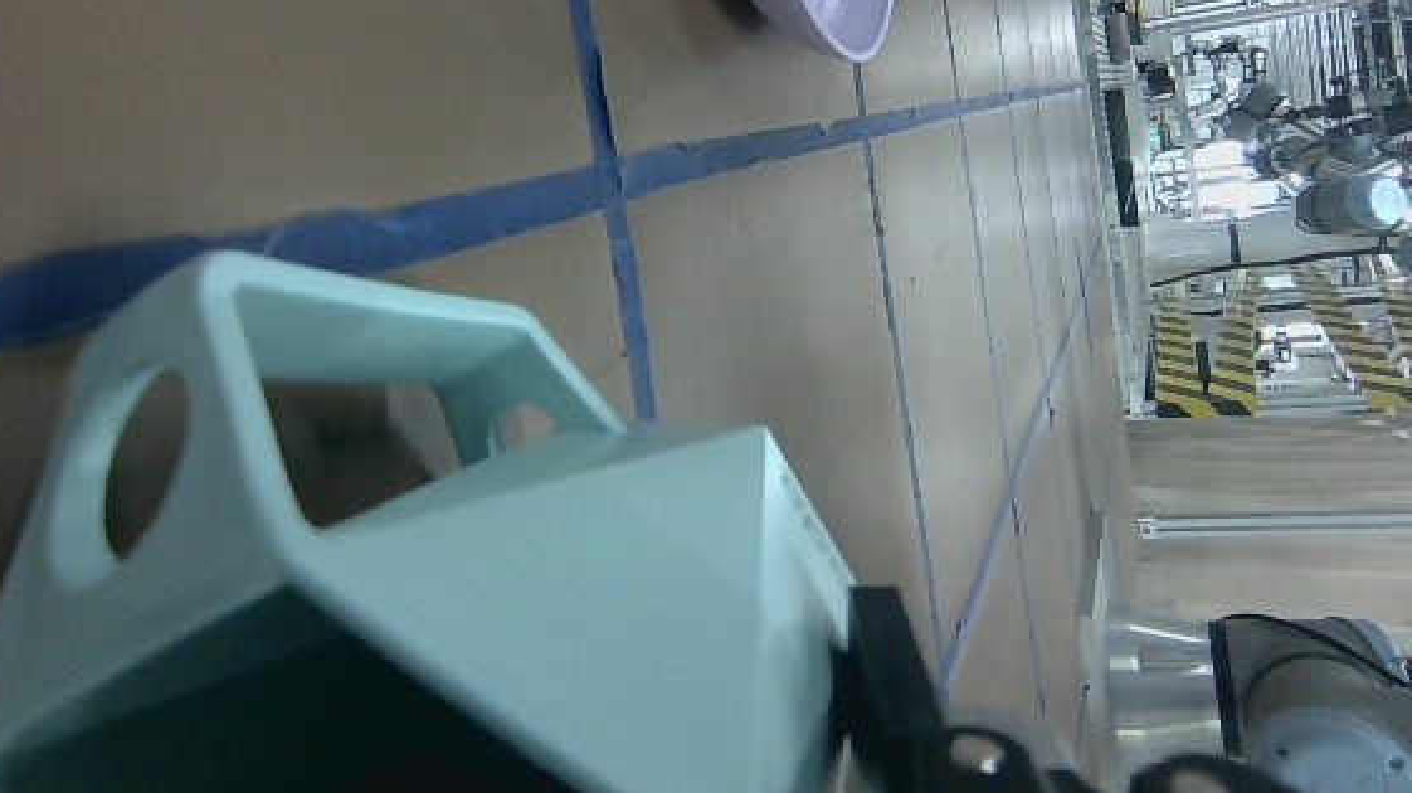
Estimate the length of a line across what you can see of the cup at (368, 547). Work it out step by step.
Real span ≈ 10.3 cm
Endpoints: (18, 547), (834, 547)
Span in the image = 834 − 18 = 816 px
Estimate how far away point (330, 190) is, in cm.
17.5
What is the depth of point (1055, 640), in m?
0.835
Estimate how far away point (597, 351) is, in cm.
24.7
